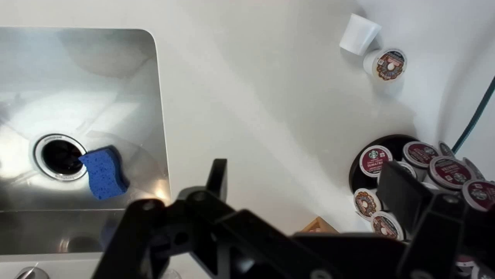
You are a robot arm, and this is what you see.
- required jaw opening for the blue sponge (millimeters): 61
- Euclidean distance the steel sink located at (116,85) to the blue sponge located at (103,174) (millimeters): 165
- range to the blue sponge (millimeters): 502
